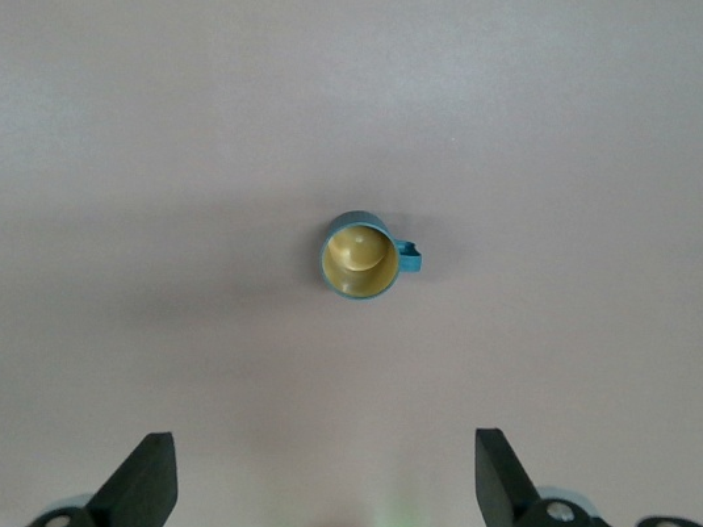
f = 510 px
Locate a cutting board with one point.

not found

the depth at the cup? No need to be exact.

0.60 metres

